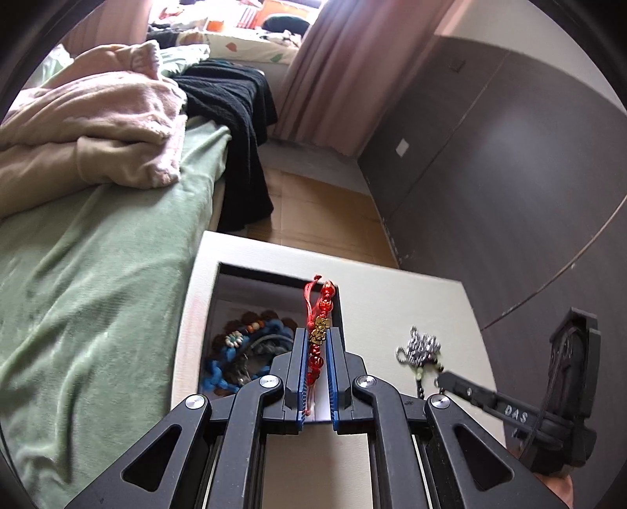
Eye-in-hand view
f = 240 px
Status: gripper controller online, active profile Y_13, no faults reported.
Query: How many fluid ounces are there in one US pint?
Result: There are 16 US fluid ounces in one US pint.
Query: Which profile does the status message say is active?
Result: Y_13
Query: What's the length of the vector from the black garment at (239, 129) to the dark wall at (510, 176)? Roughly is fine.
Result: 83 cm
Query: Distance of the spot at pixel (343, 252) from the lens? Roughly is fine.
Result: 99 cm
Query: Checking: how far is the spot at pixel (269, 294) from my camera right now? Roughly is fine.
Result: 21 cm
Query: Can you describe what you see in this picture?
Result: A gripper holds a red beaded bracelet above an open box of beaded jewelry on a white surface, beside a bed with a green sheet and a pink blanket.
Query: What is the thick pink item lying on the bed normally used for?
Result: Keeping warm in bed
